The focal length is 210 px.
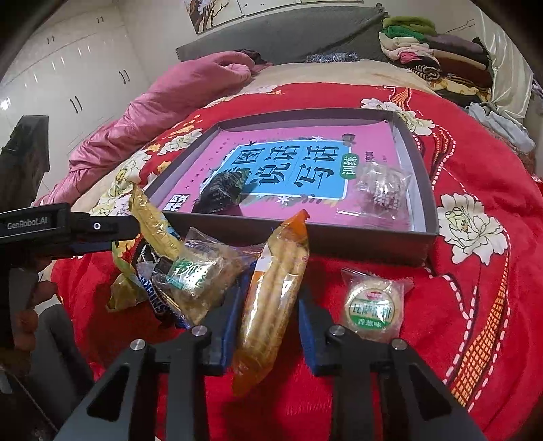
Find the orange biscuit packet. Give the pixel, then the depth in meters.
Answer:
[272,295], 0.098 meters

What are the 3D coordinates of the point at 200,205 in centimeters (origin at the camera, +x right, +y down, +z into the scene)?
(-6.5, -3.0, 18.6)

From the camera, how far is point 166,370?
0.062 meters

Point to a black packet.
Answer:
(222, 192)

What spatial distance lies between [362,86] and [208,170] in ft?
1.645

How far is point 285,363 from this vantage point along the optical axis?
0.109m

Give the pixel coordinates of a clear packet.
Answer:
[384,190]

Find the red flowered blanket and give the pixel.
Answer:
(475, 271)

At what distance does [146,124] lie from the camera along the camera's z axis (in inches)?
22.68

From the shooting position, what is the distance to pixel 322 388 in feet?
0.305

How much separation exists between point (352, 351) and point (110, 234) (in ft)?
0.536

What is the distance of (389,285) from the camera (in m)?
0.101

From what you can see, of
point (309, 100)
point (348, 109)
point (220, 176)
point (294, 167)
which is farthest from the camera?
point (309, 100)

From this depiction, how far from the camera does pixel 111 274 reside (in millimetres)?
194

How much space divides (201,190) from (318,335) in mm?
222

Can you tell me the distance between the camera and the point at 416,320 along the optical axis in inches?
3.72

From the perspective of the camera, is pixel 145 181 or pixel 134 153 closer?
pixel 145 181

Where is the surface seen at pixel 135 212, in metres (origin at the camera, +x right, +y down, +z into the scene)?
(-0.131, -0.024, 0.174)

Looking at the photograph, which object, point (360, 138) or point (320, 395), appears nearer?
point (320, 395)

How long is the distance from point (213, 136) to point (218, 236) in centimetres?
23.9

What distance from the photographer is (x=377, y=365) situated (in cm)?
6.0
